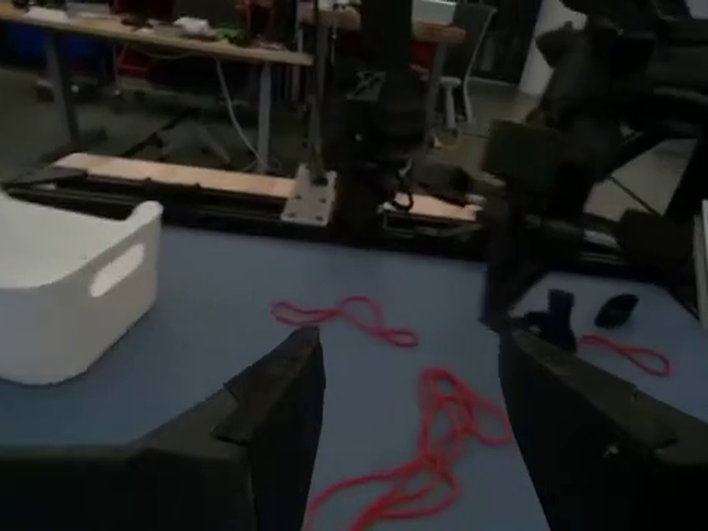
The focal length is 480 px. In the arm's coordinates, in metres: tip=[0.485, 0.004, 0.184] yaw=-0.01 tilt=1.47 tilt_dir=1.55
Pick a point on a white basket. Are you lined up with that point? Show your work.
White basket: at (34, 309)
Spot straight below the gripper: below the picture
Error right in the picture ≈ -0.193 m
Error up in the picture ≈ 0.142 m
Picture right, in the arm's axes = (cos(yaw), sin(yaw)) = (cos(-0.01), sin(-0.01)) = (1.000, -0.010)
Picture up, in the arm's axes = (-sin(yaw), cos(yaw)) = (0.010, 1.000)
Move = error right × picture right + error up × picture up = -0.193 × (1.000, -0.010) + 0.142 × (0.010, 1.000) = (-0.192, 0.144) m
Target = tip + move = (0.485, 0.004) + (-0.192, 0.144) = (0.293, 0.148) m
Length of the move = √((-0.192)² + 0.144²) = 0.240 m
Lined up (within 0.02 m)? 0.240 ≥ 0.02, so no
